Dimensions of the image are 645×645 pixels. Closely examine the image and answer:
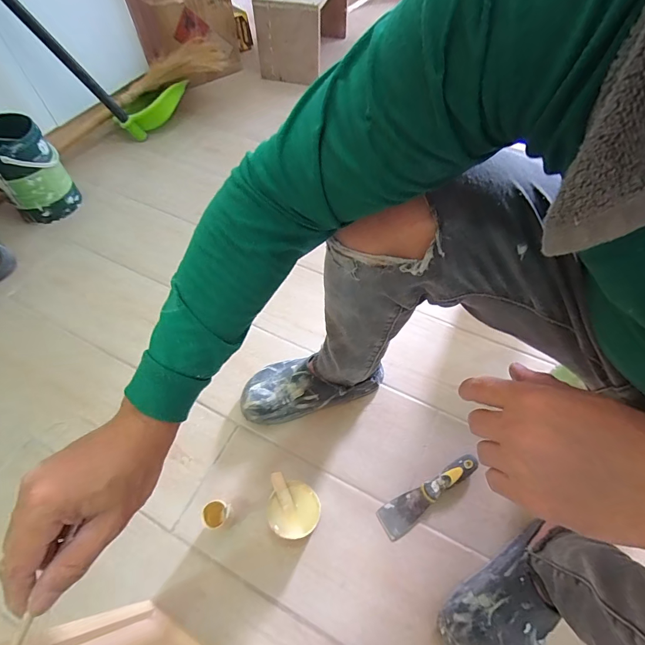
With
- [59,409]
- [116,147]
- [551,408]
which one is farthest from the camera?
[116,147]

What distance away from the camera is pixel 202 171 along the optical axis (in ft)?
3.355

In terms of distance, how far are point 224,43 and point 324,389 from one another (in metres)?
1.180

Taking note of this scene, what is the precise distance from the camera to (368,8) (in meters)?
1.488

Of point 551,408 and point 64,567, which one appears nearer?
point 551,408

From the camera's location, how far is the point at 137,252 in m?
0.881

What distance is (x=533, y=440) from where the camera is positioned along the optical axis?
22.1 centimetres

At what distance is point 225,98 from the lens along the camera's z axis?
3.869 ft

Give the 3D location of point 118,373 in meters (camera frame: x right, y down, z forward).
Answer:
(-0.400, 0.101, 0.710)

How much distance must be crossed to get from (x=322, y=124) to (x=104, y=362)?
2.261ft

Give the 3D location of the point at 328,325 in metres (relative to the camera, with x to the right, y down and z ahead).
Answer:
(0.008, 0.004, 0.538)

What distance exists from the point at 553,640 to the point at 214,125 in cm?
139.8

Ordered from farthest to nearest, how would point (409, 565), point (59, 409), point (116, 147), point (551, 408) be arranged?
point (116, 147)
point (59, 409)
point (409, 565)
point (551, 408)

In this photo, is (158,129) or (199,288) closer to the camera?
(199,288)

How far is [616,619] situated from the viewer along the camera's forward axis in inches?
13.92

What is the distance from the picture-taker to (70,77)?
3.036ft

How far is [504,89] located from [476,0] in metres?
0.040

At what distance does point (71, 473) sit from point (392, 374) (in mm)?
569

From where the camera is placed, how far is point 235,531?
0.590 meters

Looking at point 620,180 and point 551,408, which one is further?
point 551,408

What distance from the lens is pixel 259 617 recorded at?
0.530 meters

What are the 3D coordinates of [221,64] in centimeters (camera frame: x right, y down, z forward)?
(-29.5, -75.0, 105.3)

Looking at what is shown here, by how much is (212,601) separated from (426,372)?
0.528 metres
